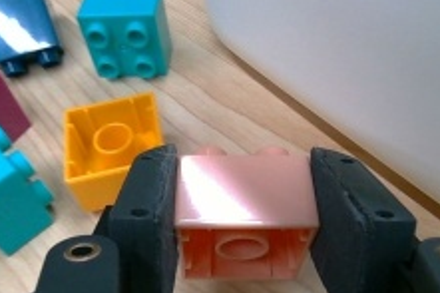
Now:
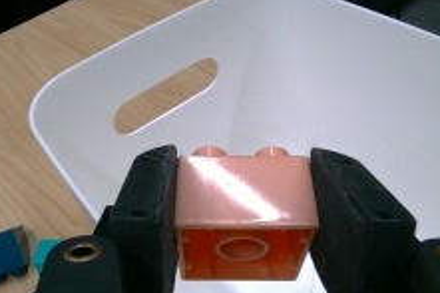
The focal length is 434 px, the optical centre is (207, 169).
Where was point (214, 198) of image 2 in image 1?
moved
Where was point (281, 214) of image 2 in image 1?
moved
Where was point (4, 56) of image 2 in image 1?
out of view
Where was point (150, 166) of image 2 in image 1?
on the gripper
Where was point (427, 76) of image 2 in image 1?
out of view
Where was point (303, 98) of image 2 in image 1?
out of view
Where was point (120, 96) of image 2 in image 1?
out of view
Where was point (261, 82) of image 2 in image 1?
out of view
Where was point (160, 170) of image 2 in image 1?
on the gripper
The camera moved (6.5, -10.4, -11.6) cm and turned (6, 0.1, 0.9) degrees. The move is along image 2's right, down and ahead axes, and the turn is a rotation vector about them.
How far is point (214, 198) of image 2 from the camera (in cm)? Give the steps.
Same point in image 1: it moved, so can't triangulate
Depth ≈ 9.9 cm
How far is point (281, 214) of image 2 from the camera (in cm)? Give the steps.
Same point in image 1: it moved, so can't triangulate
Depth ≈ 9.6 cm
